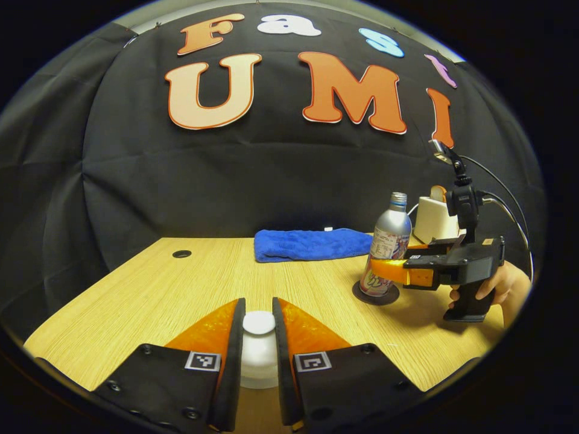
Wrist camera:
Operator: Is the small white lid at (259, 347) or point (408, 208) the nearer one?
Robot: The nearer one is the small white lid at (259, 347).
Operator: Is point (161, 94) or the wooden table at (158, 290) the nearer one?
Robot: The nearer one is the wooden table at (158, 290).
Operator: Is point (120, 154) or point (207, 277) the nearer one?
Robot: The nearer one is point (207, 277).
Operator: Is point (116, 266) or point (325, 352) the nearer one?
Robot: The nearer one is point (325, 352).
